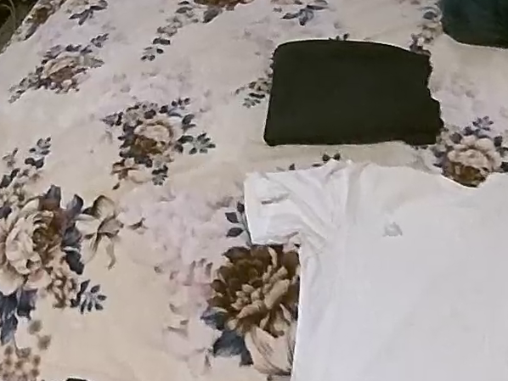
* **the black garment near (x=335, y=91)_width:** 27.5 centimetres.
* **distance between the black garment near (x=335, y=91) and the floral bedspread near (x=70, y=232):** 49.9 centimetres.
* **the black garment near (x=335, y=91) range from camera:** 86.2 centimetres.
